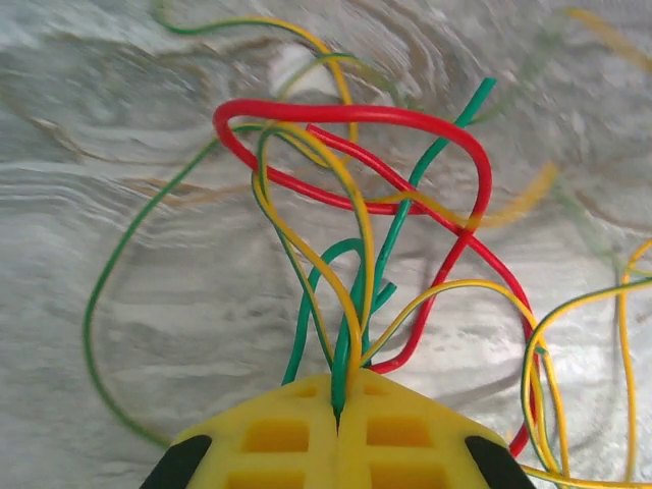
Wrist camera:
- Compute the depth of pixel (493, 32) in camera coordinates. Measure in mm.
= 144
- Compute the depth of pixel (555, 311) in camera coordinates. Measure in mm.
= 131
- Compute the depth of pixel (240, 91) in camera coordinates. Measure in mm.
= 115
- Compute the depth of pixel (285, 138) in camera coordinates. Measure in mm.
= 115
